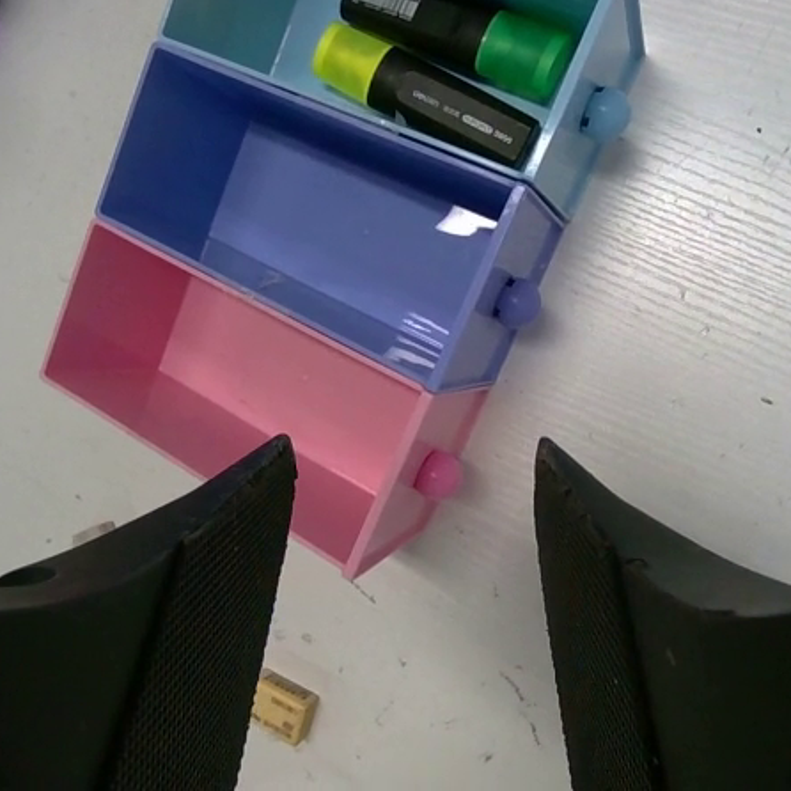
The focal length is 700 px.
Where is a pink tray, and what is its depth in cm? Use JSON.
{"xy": [190, 366], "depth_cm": 35.2}
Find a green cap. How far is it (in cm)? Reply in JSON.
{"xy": [525, 54], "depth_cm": 27.4}
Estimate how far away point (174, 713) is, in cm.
8.4
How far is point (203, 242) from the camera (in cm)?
34.2
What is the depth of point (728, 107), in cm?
26.8
